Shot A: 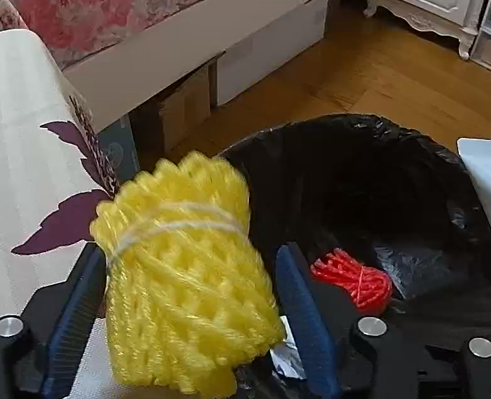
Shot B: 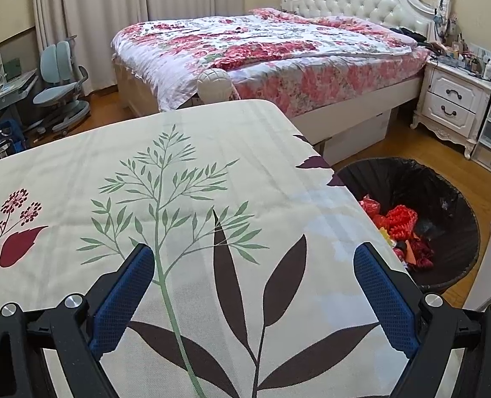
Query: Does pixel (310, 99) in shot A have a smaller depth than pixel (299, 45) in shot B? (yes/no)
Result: no
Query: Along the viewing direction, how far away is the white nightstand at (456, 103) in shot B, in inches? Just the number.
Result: 48.9
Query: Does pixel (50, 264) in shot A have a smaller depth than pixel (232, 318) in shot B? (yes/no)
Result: yes
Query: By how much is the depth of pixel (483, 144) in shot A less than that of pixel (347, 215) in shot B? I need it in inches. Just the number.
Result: 3.7
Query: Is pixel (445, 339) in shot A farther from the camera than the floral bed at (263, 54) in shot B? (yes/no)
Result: no
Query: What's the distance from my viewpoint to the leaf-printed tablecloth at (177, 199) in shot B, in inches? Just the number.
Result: 10.7
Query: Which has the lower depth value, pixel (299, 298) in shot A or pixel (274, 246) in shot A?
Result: pixel (299, 298) in shot A
